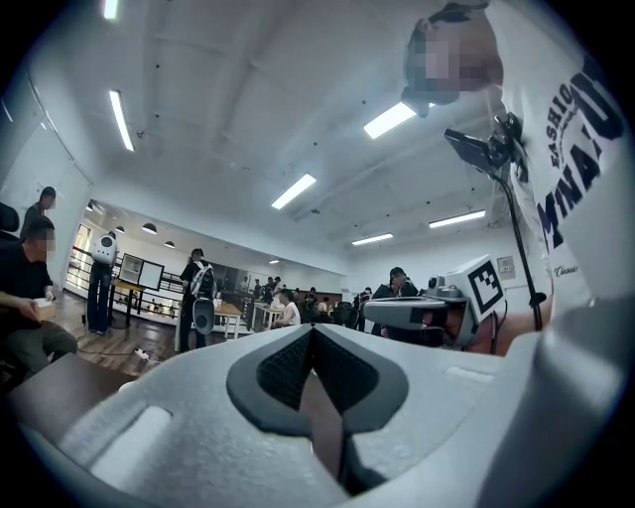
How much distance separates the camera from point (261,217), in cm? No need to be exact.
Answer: 395 cm.
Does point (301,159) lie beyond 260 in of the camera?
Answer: No.
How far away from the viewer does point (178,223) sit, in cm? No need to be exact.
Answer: 266 cm.
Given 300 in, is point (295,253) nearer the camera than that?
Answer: Yes.
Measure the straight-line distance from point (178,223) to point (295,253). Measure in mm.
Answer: 3132 mm.
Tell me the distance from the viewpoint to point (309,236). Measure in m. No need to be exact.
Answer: 4.88 m.
